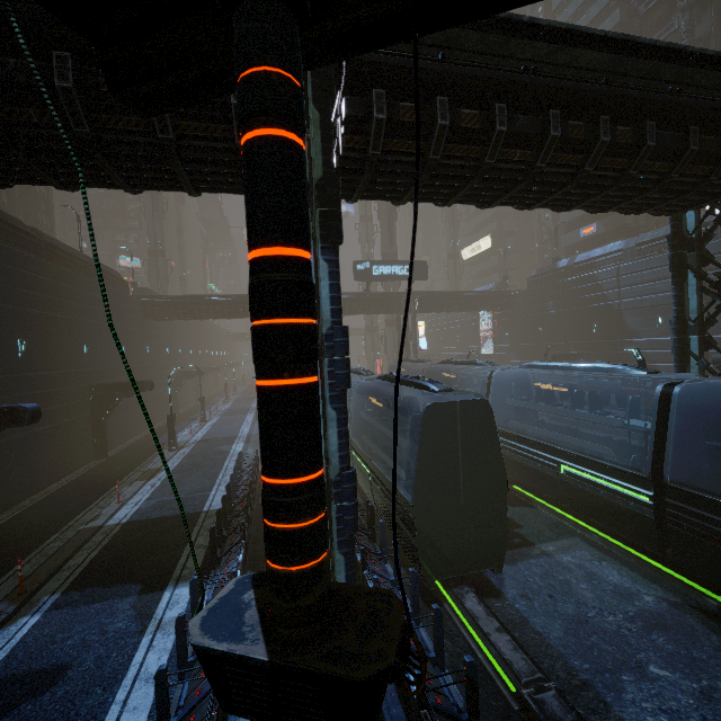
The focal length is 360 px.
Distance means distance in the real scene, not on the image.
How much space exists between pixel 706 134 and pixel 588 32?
5.23 metres

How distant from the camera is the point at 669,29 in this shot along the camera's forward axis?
36031 millimetres

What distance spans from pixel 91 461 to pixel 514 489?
83.0ft

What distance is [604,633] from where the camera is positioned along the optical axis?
8.86 meters

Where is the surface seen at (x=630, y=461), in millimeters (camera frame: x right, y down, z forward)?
(8361, 3125, 11172)

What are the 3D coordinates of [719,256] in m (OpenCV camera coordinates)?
(22.52, -6.54, 22.62)

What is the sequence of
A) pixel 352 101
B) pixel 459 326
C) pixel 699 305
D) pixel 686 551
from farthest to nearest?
1. pixel 459 326
2. pixel 699 305
3. pixel 686 551
4. pixel 352 101

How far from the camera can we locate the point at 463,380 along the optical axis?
21.3 meters

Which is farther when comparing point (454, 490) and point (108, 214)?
point (108, 214)

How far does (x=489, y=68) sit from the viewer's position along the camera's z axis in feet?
24.4

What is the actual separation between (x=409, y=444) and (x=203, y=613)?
30.1ft

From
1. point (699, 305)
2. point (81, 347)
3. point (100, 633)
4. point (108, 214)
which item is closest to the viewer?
point (100, 633)

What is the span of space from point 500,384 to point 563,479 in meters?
5.53

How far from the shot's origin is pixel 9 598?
31.8 ft

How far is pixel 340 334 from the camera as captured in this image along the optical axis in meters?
7.32

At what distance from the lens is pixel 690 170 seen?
30.7 ft

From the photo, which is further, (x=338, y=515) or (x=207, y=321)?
(x=207, y=321)

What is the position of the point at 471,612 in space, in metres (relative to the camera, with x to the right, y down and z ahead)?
(2.71, 6.15, 8.81)

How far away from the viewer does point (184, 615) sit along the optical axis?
6.92 meters

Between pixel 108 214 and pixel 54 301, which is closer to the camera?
pixel 54 301

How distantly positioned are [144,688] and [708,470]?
14296 mm

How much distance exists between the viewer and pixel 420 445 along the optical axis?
9.31m

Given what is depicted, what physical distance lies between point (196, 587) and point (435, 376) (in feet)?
62.7
